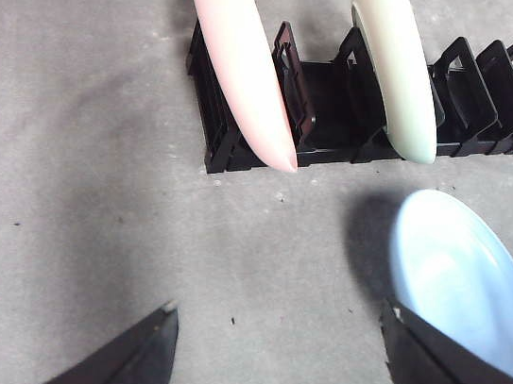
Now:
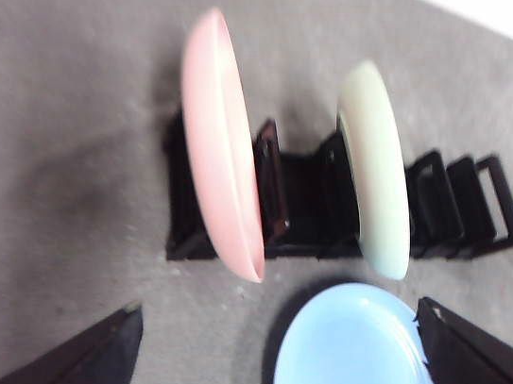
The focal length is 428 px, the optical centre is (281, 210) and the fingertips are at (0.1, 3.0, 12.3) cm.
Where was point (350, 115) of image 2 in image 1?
[363, 2]
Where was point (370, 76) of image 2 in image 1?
out of view
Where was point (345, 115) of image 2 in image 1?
[358, 4]
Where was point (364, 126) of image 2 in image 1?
[378, 11]
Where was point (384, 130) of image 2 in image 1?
[396, 8]
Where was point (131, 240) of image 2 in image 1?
[173, 157]
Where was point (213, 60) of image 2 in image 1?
out of view
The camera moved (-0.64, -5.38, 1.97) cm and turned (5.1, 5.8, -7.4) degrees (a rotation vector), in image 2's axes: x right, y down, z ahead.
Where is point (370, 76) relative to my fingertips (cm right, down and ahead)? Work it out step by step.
Same point in image 1: out of view, so can't triangulate
Estimated depth ~ 33.5 cm
Right of the camera = (x - centre x) * depth / focal length = (370 - 281) * 33.5 / 428 = 7.0 cm
Down from the camera = (y - centre y) * depth / focal length = (76 - 210) * 33.5 / 428 = -10.5 cm
From the fingertips = (right, down, depth) - fingertips = (7.0, -10.5, 33.5) - (0.1, 3.0, 12.3) = (6.9, -13.5, 21.2) cm
Is that point where the fingertips would close? no
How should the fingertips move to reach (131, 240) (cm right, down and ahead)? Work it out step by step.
Same point in image 1: (173, 157)
Lens distortion: small
With the camera's turn undone = (173, 157) rotated by (-5.1, -5.8, 7.4) degrees = (132, 178)
Shift in y = 178 - 240 = -62 px
Pixels from centre = 178 - 210 = -32 px
Depth = (focal length * move down - pixels from centre * move ahead) / shift = (428 * (-5.38) - (-32) * 1.97) / (-62) = (-2302.64 - (-63.04)) / (-62) = -2239.6 / (-62) = 36.1 cm
Right of the camera = (x - centre x) * depth / focal length = (131 - 281) * 36.1 / 428 = -12.7 cm
Down from the camera = (y - centre y) * depth / focal length = (240 - 210) * 36.1 / 428 = 2.5 cm
From the fingertips = (right, down, depth) - fingertips = (-12.7, 2.5, 36.1) - (0.1, 3.0, 12.3) = (-12.8, -0.5, 23.8) cm
Is that point where the fingertips would close? no
